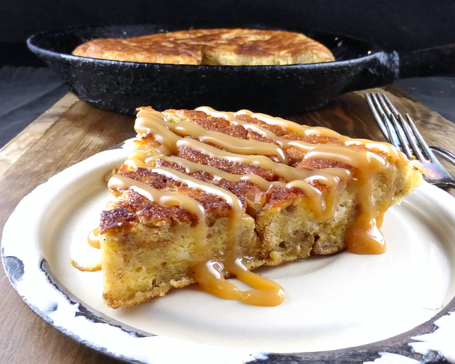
the slice of bread pudding at (240, 202) depth estimate = 0.231 m
the fork tine at (420, 139) est. width = 0.003 m
the slice of bread pudding at (240, 202) est. width = 0.073 m
est. length of the slice of bread pudding at (240, 202) = 0.122 m
direct distance the fork tine at (420, 139)–the slice of bread pudding at (240, 202) = 0.145 m
